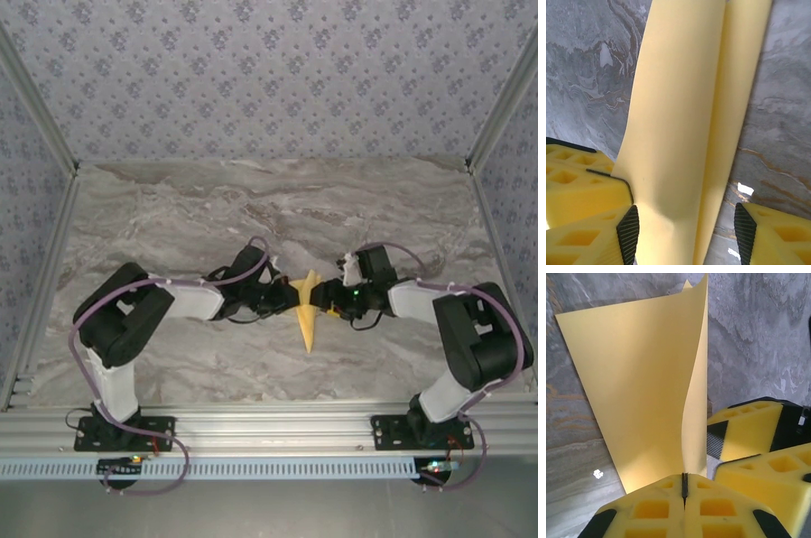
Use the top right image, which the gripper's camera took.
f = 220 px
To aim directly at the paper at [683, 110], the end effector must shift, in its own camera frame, up.
